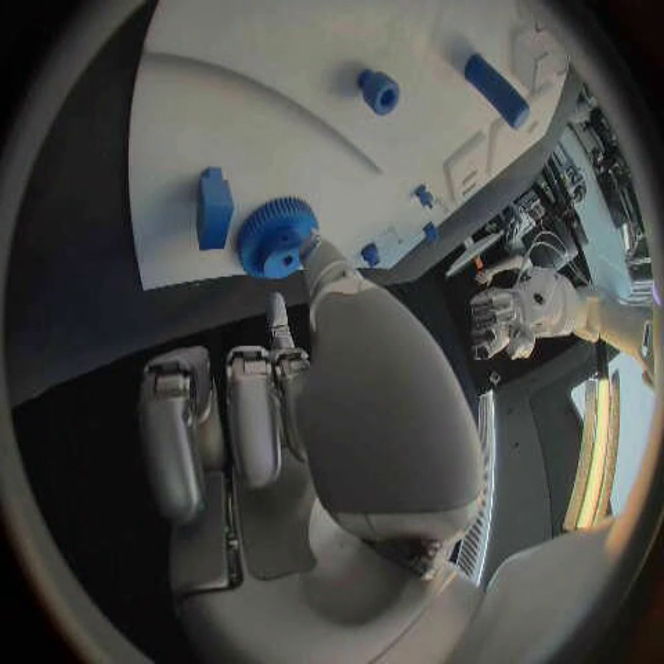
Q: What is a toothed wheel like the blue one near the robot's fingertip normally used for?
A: Transmitting rotation between machine parts
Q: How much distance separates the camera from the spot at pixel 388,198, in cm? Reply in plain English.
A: It's 15.5 centimeters away.
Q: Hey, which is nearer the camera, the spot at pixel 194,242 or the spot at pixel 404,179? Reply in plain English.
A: Closer: the spot at pixel 194,242
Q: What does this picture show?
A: A robot hand reaches toward a blue gear on a pale surface with other blue parts, with another robotic hand visible at the right.
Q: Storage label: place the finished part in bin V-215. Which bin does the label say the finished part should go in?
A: V-215
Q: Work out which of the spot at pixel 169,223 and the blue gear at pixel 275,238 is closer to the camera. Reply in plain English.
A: Pretty sure it's the spot at pixel 169,223.
